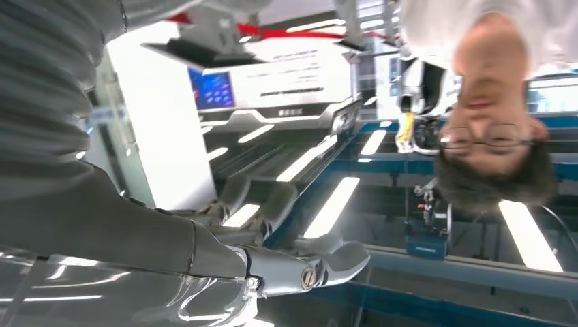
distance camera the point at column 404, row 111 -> The camera is 171.3 centimeters from the point at column 404, row 111.
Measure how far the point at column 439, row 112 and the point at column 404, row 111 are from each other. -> roughly 22.5 centimeters
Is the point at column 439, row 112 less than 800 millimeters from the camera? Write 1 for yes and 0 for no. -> 0
